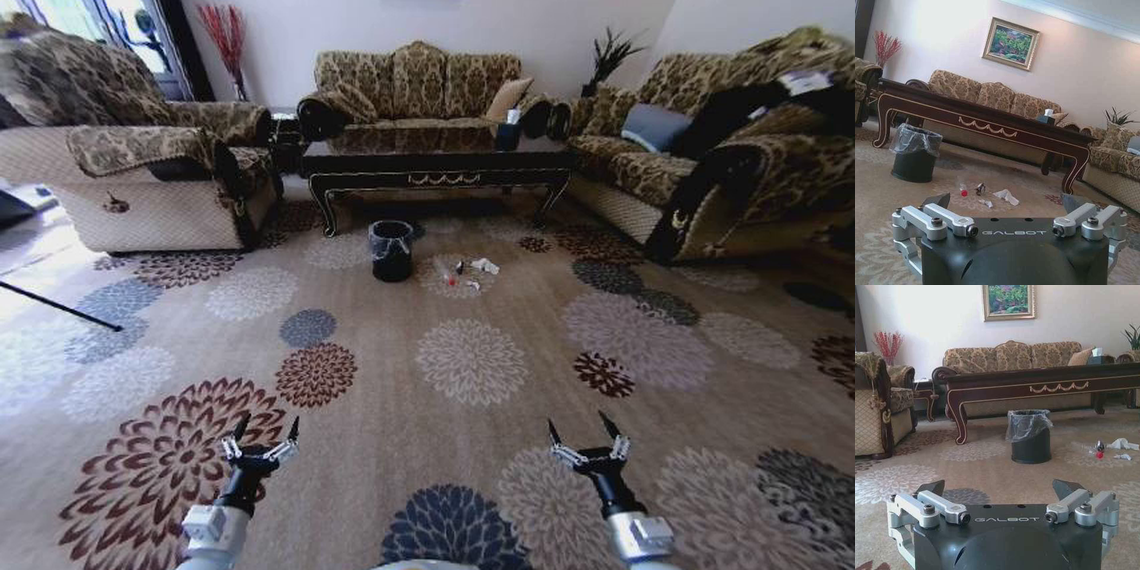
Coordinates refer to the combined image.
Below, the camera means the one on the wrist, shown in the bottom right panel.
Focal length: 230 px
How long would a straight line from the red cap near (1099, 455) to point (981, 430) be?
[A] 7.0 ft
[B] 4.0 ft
B
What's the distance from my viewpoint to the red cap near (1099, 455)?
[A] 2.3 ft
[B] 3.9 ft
B
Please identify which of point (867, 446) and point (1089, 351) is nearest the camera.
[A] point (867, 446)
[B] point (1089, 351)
A
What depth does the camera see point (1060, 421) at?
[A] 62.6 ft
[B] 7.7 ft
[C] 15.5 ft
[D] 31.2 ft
B
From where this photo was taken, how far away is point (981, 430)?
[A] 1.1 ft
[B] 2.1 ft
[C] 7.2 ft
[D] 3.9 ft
C
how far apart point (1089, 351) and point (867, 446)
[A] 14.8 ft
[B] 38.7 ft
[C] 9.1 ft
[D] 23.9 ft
C
